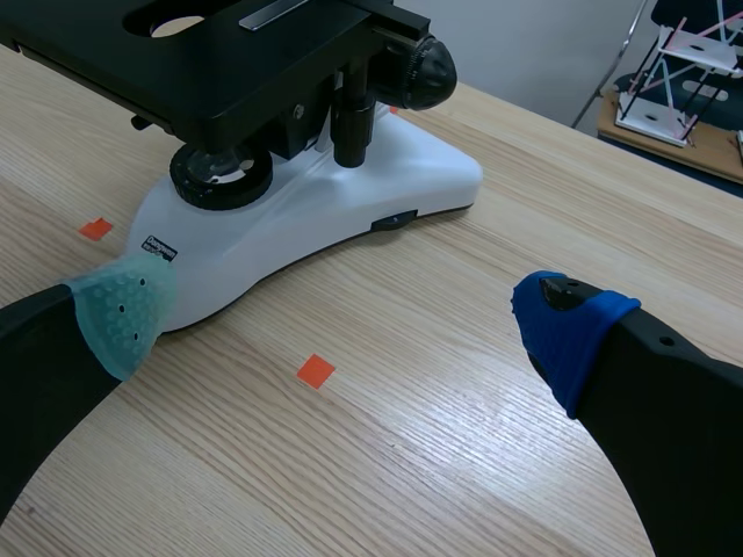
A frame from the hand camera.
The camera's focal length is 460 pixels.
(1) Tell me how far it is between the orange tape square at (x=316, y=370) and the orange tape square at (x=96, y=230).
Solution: Somewhere around 21.3 cm.
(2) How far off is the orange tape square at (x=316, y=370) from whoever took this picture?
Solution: 30.9 cm.
